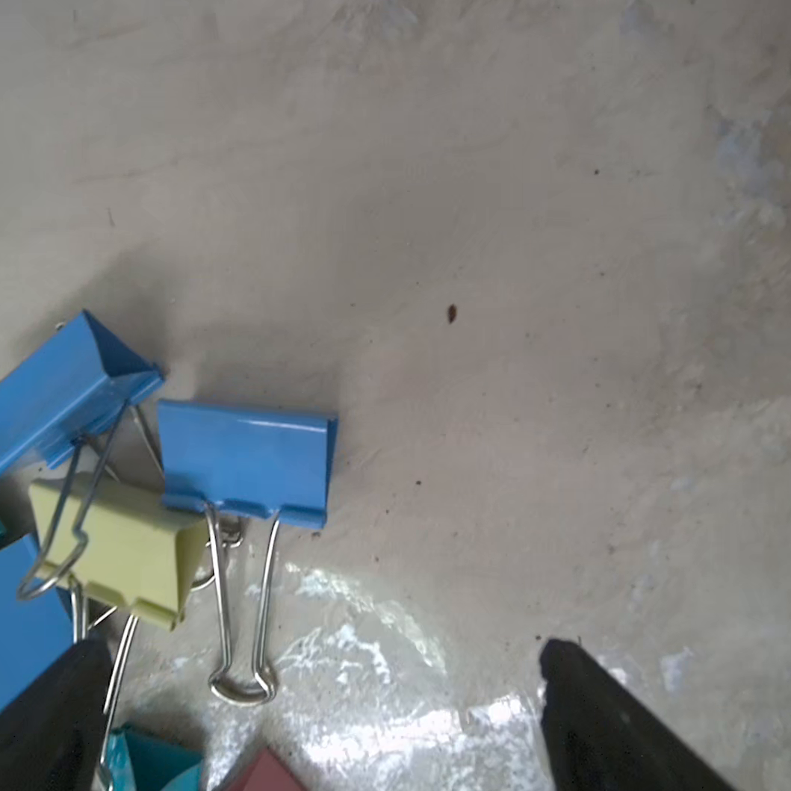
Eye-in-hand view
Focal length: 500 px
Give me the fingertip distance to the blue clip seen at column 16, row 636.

12.5 centimetres

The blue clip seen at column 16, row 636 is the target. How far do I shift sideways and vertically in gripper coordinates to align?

left by 10.2 centimetres; down by 5.3 centimetres

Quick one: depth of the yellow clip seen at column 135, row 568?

15.0 centimetres

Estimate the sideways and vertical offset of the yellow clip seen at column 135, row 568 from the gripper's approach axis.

left by 5.7 centimetres; down by 2.4 centimetres

